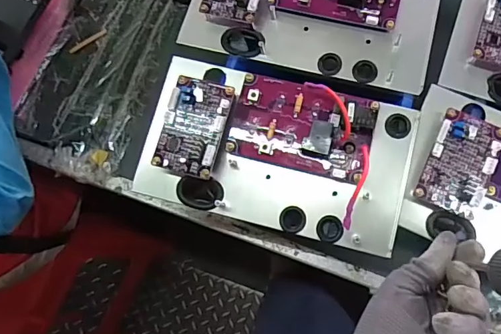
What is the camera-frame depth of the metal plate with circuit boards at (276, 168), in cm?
42.2
